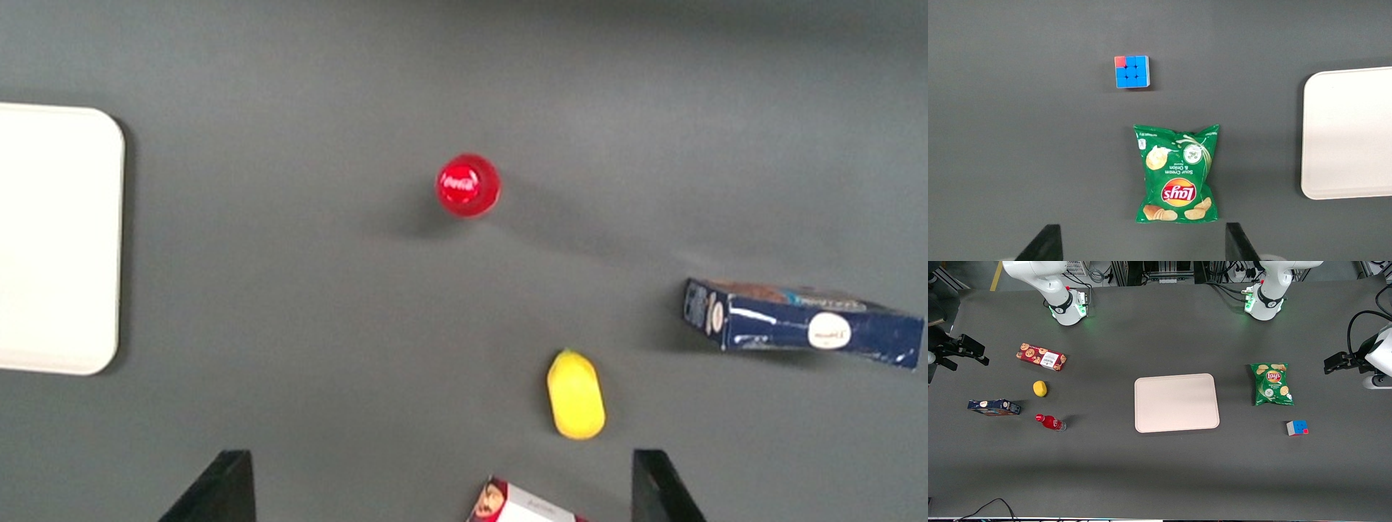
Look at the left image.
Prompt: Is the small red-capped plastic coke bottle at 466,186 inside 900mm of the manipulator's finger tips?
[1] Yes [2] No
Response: 1

